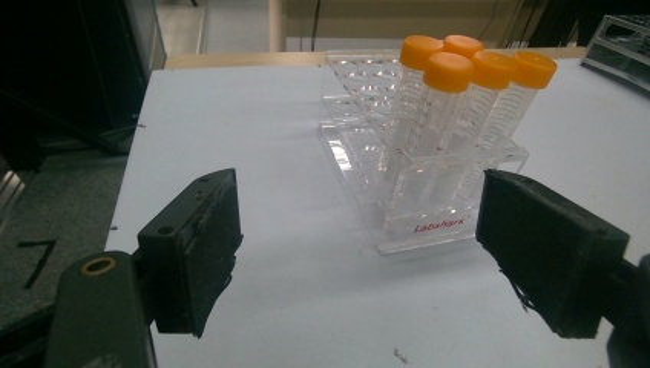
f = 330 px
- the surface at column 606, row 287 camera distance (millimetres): 67
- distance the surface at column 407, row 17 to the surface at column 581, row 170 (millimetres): 1464
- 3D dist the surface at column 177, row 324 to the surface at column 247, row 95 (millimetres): 321
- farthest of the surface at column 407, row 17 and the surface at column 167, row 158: surface at column 407, row 17
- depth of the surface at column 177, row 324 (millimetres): 68
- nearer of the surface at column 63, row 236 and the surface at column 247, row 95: surface at column 247, row 95
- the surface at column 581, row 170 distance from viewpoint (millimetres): 307
